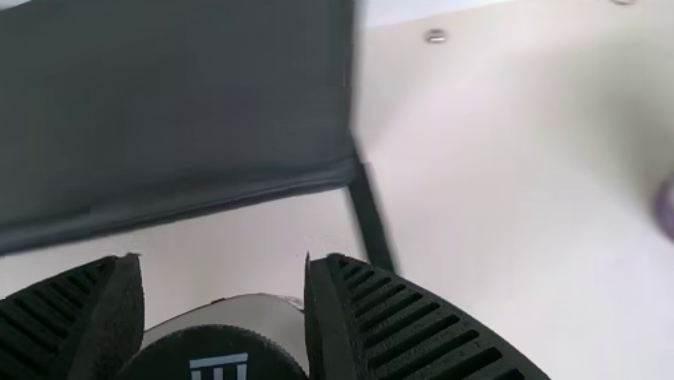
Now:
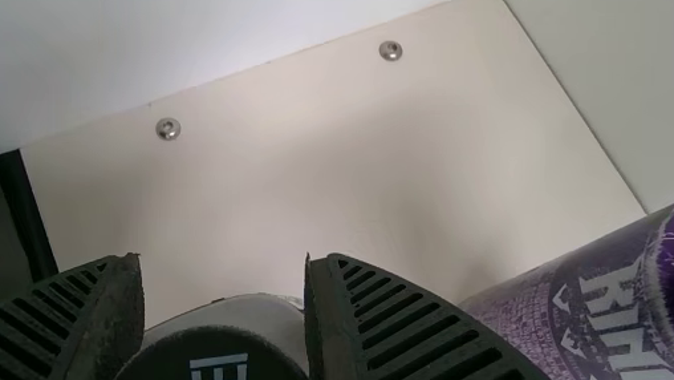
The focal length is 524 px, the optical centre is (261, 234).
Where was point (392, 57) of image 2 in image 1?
[622, 2]
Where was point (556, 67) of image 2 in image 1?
out of view
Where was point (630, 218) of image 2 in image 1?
out of view
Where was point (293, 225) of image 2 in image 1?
[532, 107]
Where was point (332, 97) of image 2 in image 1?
[569, 26]
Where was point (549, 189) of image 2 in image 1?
out of view
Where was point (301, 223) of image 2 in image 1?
[538, 107]
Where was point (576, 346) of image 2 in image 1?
out of view
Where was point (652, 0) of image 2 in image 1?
out of view
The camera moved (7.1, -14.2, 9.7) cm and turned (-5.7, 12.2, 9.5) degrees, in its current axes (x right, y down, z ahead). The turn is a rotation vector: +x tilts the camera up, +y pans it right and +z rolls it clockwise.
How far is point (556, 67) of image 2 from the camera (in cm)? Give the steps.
In image 1: out of view, so can't triangulate
Depth by eye ≈ 30.9 cm
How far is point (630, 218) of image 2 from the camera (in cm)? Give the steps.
In image 1: out of view, so can't triangulate
Depth by eye ≈ 28.3 cm
